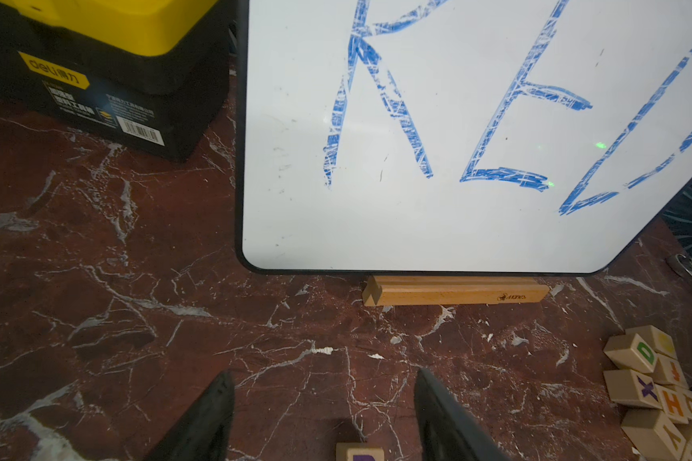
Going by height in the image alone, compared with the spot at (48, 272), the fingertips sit lower.
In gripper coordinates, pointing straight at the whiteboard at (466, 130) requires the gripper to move up.
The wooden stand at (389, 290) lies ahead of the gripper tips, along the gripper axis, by 12.1 centimetres.
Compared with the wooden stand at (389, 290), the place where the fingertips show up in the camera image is lower.
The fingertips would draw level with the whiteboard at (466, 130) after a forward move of 13.1 centimetres.
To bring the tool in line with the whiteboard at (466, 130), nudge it right.
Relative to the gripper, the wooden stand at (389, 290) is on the right.
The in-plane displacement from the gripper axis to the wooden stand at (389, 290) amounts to 5.6 centimetres right and 6.1 centimetres down.
